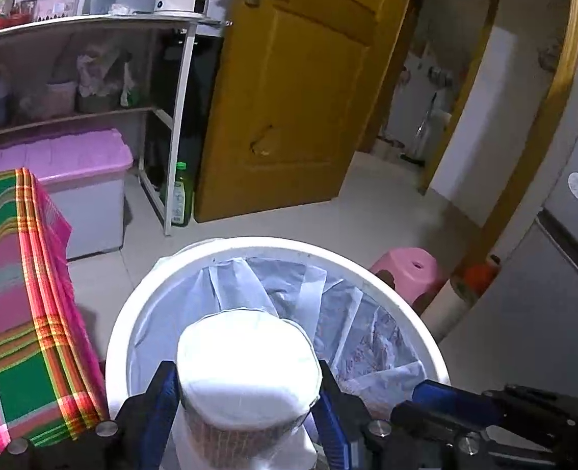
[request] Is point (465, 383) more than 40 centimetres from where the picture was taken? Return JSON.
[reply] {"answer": true}
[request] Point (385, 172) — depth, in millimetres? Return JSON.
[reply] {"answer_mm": 2509}
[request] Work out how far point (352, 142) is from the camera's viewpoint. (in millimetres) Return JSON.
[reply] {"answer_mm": 1495}
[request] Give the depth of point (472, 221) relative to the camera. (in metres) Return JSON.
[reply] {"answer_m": 2.209}
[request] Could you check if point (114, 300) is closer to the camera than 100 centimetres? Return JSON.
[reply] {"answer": true}
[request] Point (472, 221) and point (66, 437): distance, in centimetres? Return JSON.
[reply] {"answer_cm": 264.5}
